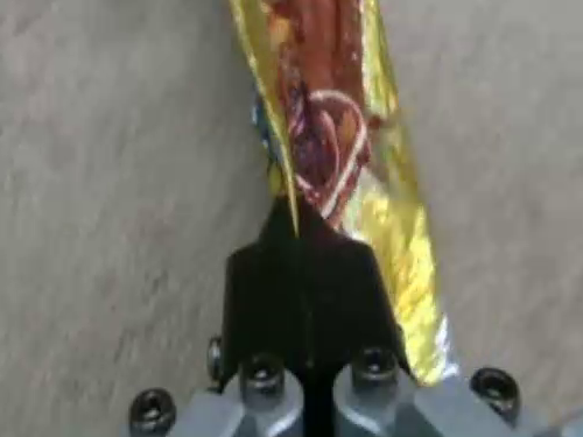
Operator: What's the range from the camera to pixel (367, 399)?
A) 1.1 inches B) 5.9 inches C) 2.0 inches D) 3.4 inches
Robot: D
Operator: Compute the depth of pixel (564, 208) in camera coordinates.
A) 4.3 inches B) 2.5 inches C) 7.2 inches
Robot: C
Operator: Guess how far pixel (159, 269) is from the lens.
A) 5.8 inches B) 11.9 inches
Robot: A
